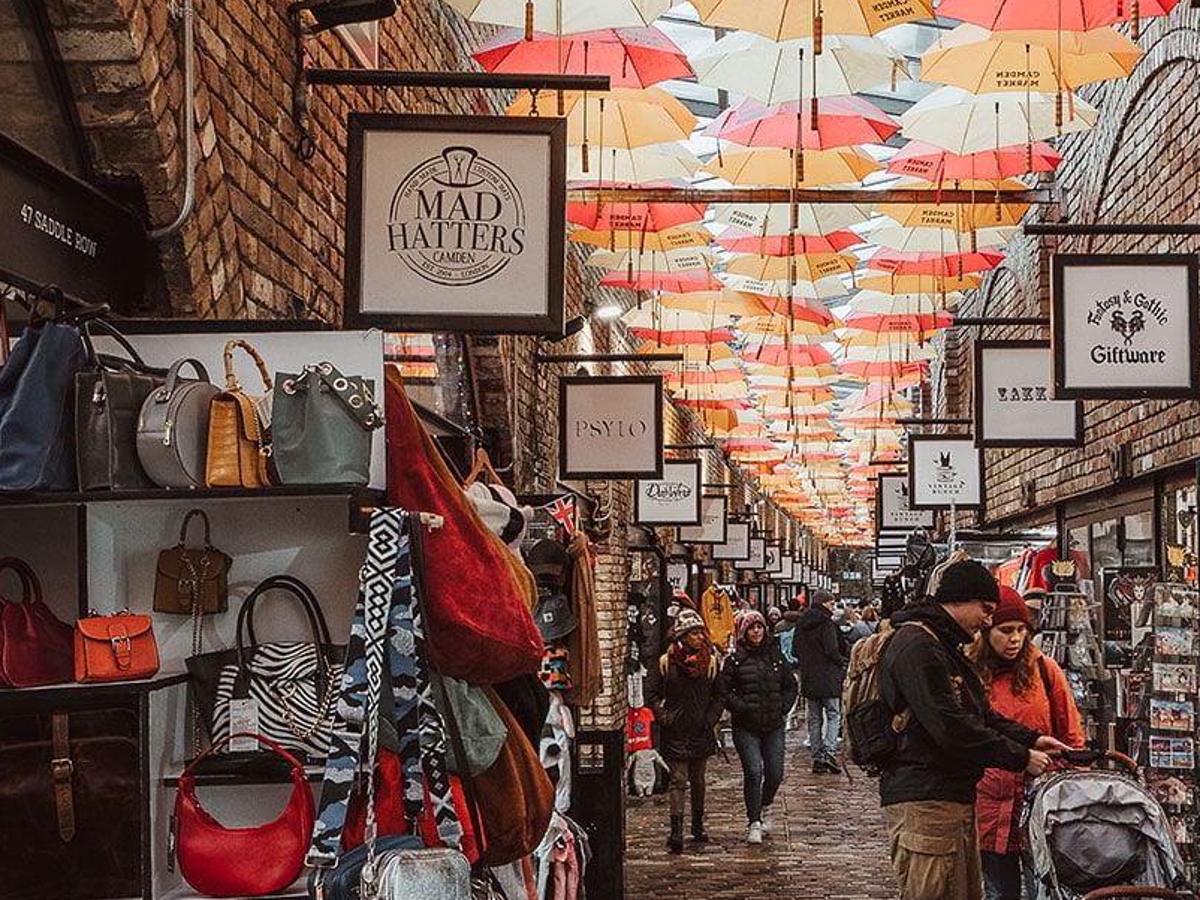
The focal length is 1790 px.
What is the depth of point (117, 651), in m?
3.60
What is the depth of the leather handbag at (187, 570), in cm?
377.1
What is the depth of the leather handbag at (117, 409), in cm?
357.0
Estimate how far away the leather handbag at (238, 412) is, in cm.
364.5
